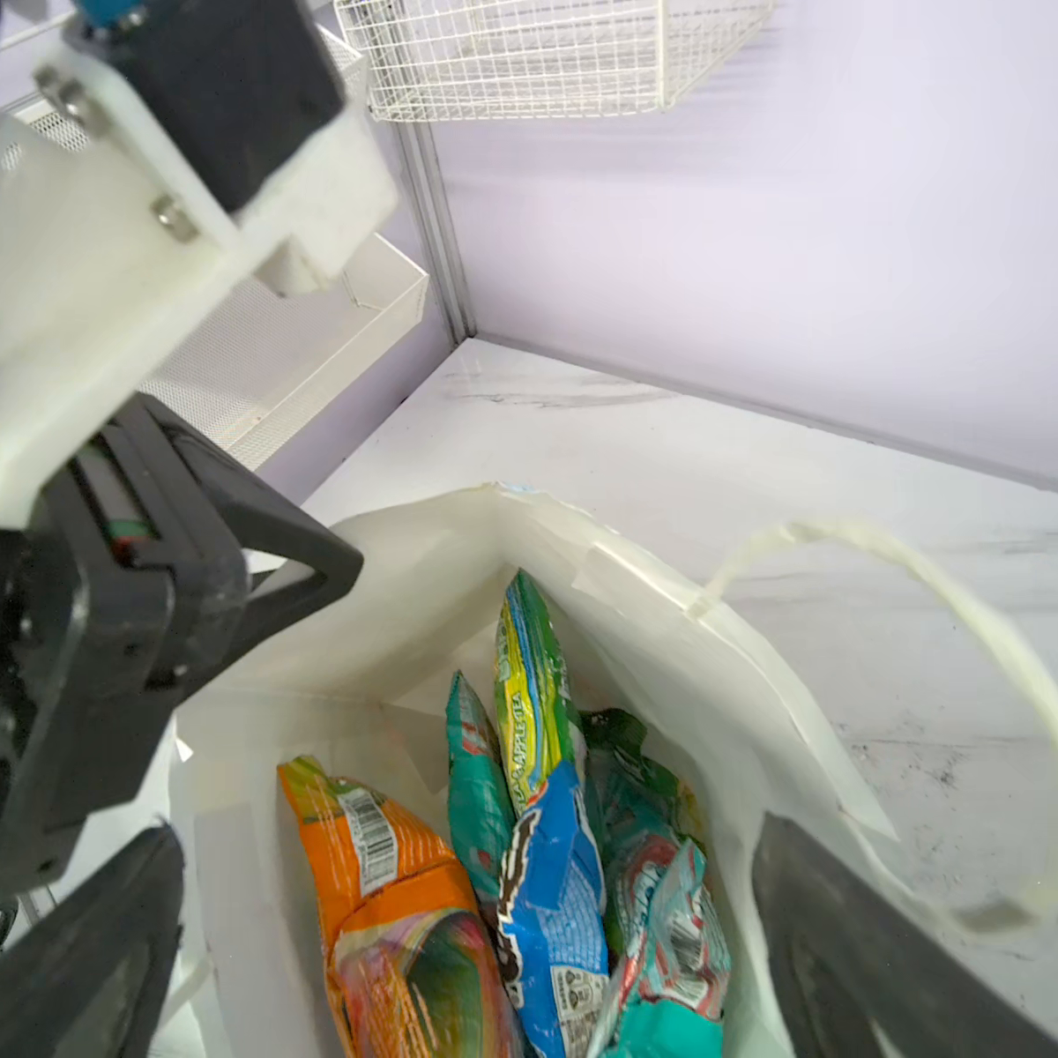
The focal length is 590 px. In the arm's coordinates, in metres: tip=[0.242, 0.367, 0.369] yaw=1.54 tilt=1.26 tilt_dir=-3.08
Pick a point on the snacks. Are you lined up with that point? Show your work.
Snacks: pixel (547, 880)
Spot straight below the gripper: (576, 1004)
Gap right in the picture ≈ -0.001 m
Gap up in the picture ≈ 0.028 m
Picture right, in the arm's axes = (cos(yaw), sin(yaw)) = (cos(1.54), sin(1.54)) = (0.031, 1.000)
Picture up, in the arm's axes = (-sin(yaw), cos(yaw)) = (-1.000, 0.031)
Move = gap right · picture right + gap up · picture up = -0.001 · (0.031, 1.000) + 0.028 · (-1.000, 0.031) = (-0.028, 0.000) m
Goal = tip + move = (0.242, 0.367) + (-0.028, 0.000) = (0.214, 0.367) m
Length of the move = √((-0.028)² + 0.000²) = 0.028 m
Lined up (within 0.02 m)? 0.028 ≥ 0.02, so no
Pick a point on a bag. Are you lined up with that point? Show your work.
Bag: pixel (630, 587)
Spot straight below the gripper: (576, 1004)
Gap right in the picture ≈ 0.042 m
Gap up in the picture ≈ 0.086 m
Picture right, in the arm's axes = (cos(yaw), sin(yaw)) = (cos(1.54), sin(1.54)) = (0.031, 1.000)
Picture up, in the arm's axes = (-sin(yaw), cos(yaw)) = (-1.000, 0.031)
Move = gap right · picture right + gap up · picture up = 0.042 · (0.031, 1.000) + 0.086 · (-1.000, 0.031) = (-0.085, 0.045) m
Goal = tip + move = (0.242, 0.367) + (-0.085, 0.045) = (0.157, 0.412) m
Length of the move = √((-0.085)² + 0.045²) = 0.096 m
Lined up (within 0.02 m)? 0.096 ≥ 0.02, so no
